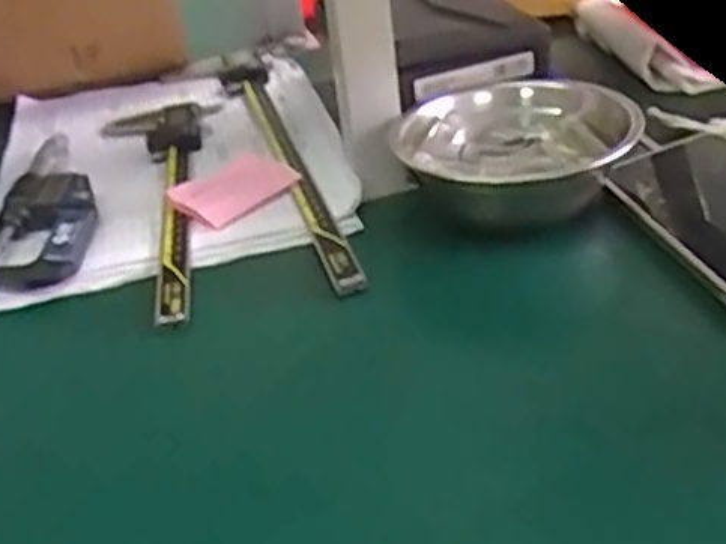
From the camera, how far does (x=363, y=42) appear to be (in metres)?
0.507

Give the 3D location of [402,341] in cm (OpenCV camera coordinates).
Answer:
(2.1, 3.8, 52.7)

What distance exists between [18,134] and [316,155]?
9.34 inches

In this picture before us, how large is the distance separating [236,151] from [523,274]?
21.5 cm

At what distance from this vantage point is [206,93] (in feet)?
2.345

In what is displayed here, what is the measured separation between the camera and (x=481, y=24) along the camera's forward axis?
22.31 inches

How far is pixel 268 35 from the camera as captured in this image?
2.671ft

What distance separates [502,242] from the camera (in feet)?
1.708

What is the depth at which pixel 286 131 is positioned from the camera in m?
0.641

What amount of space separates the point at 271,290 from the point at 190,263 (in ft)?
0.149

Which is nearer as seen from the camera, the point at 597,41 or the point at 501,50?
the point at 501,50

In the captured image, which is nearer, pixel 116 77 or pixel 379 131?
pixel 379 131

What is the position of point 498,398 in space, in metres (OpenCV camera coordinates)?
(0.070, 0.066, 0.503)

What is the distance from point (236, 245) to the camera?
532 mm

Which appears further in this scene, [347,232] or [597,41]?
[597,41]

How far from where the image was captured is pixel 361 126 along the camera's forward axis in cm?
53.3

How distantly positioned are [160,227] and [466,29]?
0.686 feet

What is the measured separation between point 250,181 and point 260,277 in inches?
3.13

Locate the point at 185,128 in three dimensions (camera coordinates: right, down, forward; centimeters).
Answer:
(-11.8, -9.6, 65.6)

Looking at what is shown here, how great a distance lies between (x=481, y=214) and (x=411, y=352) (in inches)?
3.33

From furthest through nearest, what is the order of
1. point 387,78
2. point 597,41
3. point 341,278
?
point 597,41 → point 387,78 → point 341,278

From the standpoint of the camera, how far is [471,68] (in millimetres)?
564

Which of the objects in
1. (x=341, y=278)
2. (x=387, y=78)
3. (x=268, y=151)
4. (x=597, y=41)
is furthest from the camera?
(x=597, y=41)
